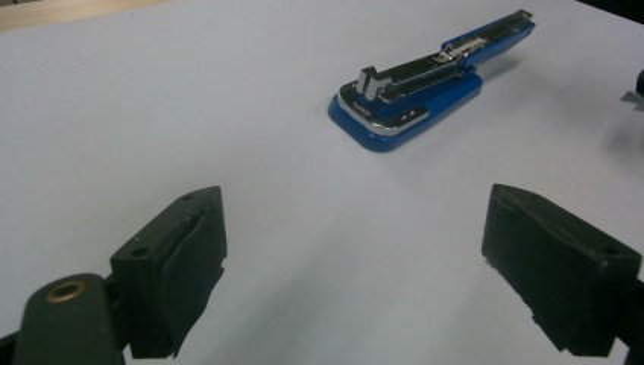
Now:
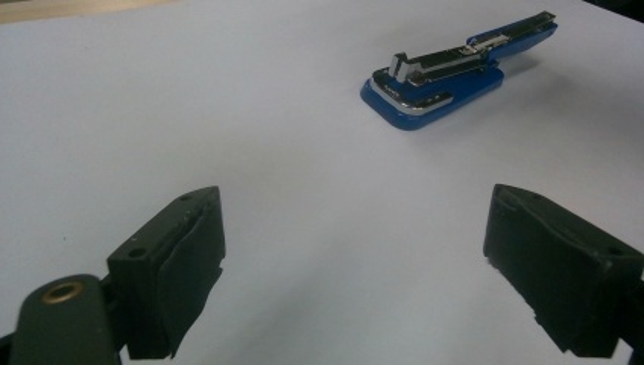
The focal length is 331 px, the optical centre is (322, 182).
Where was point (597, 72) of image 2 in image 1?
[577, 71]
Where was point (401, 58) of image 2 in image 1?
[370, 73]
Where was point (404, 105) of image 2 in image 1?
[376, 125]
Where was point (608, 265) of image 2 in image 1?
on the gripper
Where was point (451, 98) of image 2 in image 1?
[427, 112]
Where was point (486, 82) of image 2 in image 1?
[464, 92]
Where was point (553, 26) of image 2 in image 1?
[531, 26]
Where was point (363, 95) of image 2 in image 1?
[331, 113]
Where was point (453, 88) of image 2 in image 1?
[429, 102]
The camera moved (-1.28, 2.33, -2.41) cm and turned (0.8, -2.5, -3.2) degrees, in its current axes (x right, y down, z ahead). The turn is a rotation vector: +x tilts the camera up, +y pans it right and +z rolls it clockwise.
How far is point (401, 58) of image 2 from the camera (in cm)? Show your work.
In image 1: (370, 73)
Lens distortion: small
Corrected for the turn = (370, 73) rotated by (-0.8, 2.5, 3.2) degrees = (391, 81)
Parallax in y = 81 - 58 = 23 px
Pixels from centre = 81 - 182 = -101 px
Depth = (focal length * move down - pixels from centre * move ahead) / parallax = (331 * 2.33 - (-101) * (-2.41)) / 23 = (771.23 - 243.41) / 23 = 527.82 / 23 = 22.9 cm
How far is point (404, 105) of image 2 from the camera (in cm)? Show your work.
In image 1: (376, 125)
Lens distortion: small
Corrected for the turn = (376, 125) rotated by (-0.8, 2.5, 3.2) degrees = (394, 133)
Parallax in y = 133 - 105 = 28 px
Pixels from centre = 133 - 182 = -49 px
Depth = (focal length * move down - pixels from centre * move ahead) / parallax = (331 * 2.33 - (-49) * (-2.41)) / 28 = (771.23 - 118.09) / 28 = 653.14 / 28 = 23.3 cm
